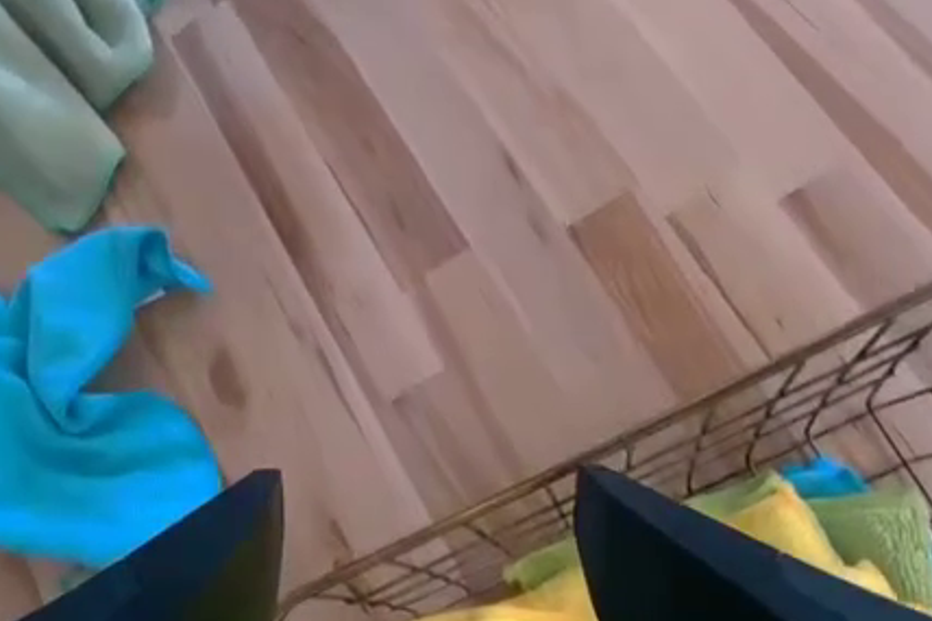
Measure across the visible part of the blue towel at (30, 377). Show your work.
Real size ≈ 15.6 cm
Edge pixels: (27, 551), (32, 268)
Size in the image = √((32 - 27)² + (551 - 268)²) = 283 px
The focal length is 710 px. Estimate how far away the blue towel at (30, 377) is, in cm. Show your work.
Distance from the camera = focal length × real size / size in the image = 710 × 15.6 / 283 = 39.1 cm
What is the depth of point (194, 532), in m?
0.08
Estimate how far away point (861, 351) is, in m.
0.32
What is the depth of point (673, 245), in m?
0.35
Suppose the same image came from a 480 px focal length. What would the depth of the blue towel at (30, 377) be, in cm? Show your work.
Distance from the camera = focal length × real size / size in the image = 480 × 15.6 / 283 = 26.5 cm
